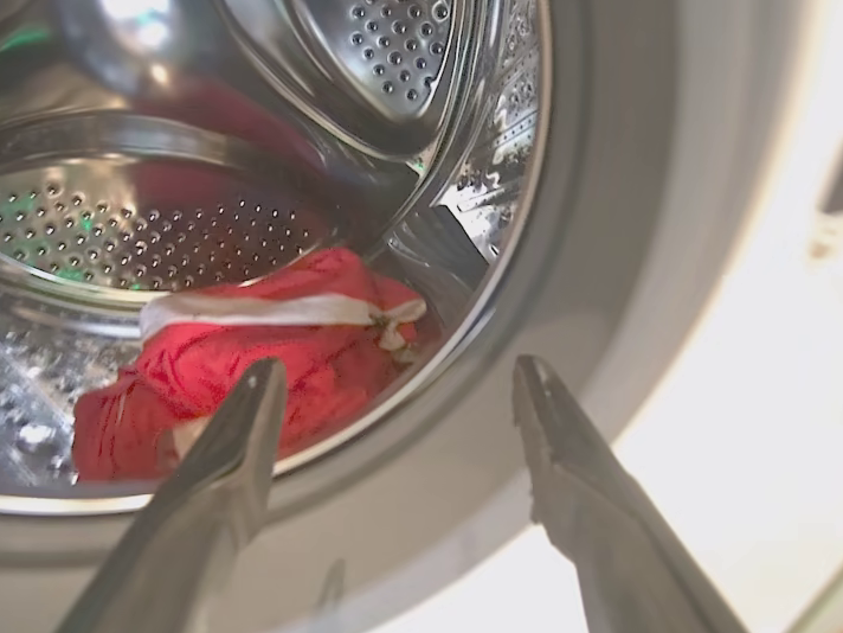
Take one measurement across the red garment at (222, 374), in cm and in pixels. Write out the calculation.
True size ≈ 23.3 cm
Endpoints: (74, 418), (415, 319)
Size in the image = √((415 − 74)² + (418 − 319)²) = 355 px
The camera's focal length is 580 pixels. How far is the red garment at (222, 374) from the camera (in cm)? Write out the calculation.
Distance from the camera = focal length × true size ÷ size in the image = 580 × 23.3 ÷ 355 = 38.1 cm
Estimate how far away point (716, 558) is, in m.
0.251
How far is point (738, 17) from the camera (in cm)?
12.3
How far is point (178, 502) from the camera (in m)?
0.076
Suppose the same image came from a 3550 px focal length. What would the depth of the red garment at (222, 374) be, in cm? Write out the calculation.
Distance from the camera = focal length × true size ÷ size in the image = 3550 × 23.3 ÷ 355 = 233.0 cm
